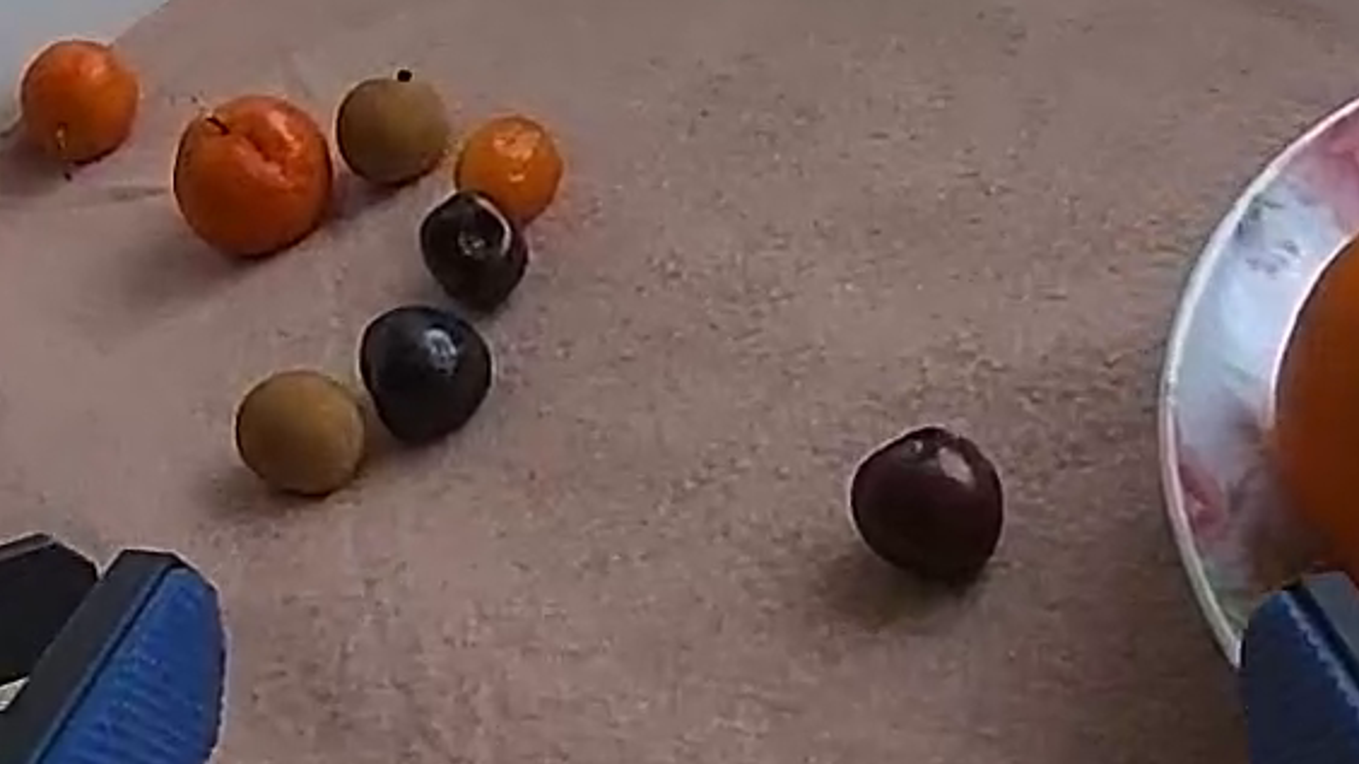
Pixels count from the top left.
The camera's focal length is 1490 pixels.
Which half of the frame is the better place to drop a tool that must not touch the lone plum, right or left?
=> left
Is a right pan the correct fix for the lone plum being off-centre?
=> yes
